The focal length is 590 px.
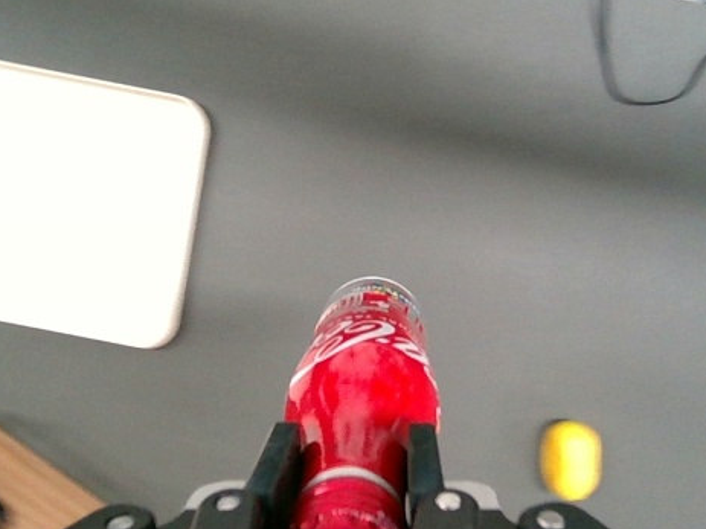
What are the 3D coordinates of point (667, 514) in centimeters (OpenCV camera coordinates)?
(35.0, 27.9, 63.7)

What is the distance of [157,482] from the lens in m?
0.656

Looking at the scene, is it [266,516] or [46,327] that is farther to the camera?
[46,327]

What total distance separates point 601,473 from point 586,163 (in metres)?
0.339

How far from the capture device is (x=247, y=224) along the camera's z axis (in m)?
0.622

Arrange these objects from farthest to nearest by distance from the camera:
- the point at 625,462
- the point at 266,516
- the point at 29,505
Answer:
1. the point at 625,462
2. the point at 29,505
3. the point at 266,516

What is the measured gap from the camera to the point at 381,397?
157 millimetres

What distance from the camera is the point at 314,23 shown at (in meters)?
0.599

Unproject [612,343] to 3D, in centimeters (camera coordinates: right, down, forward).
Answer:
(28.0, 8.6, 62.0)

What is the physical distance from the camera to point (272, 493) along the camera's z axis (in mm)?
120

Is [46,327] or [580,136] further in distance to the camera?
[46,327]

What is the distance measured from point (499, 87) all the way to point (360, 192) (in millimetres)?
180

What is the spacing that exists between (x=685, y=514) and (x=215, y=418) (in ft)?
1.741

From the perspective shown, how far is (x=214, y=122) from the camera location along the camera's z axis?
61.3cm

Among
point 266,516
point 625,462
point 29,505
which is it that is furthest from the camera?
point 625,462

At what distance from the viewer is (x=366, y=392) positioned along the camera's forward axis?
158 mm

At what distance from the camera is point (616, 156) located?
0.600 meters

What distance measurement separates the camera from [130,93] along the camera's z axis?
2.006 feet

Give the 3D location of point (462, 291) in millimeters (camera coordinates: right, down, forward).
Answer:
(117, 29, 621)

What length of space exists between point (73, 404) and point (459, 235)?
1.489ft

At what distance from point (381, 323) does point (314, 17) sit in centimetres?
48.9

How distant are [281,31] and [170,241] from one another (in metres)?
0.247
